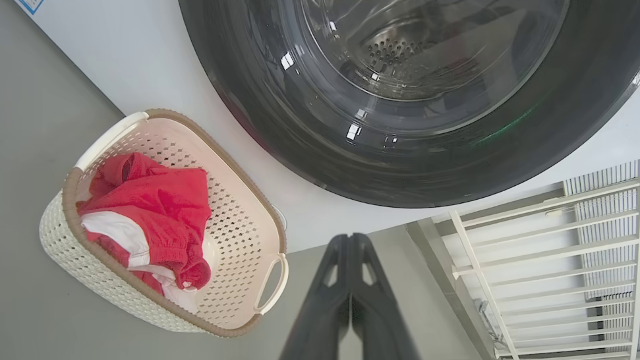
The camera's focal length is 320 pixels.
measured depth of the surface at column 412, row 179 ... 42.1cm
the surface at column 37, row 210 camera distance ... 39.4cm
the surface at column 93, row 19 distance to camera ... 42.8cm
the surface at column 214, row 140 depth estimate ... 49.4cm
the surface at column 93, row 19 → the surface at column 303, row 22 length ... 27.0cm
the surface at column 451, row 114 distance to camera ... 40.8cm
camera-to-surface at column 303, row 22 distance ... 38.6cm
the surface at column 412, row 179–the surface at column 337, row 8 distance ... 22.9cm
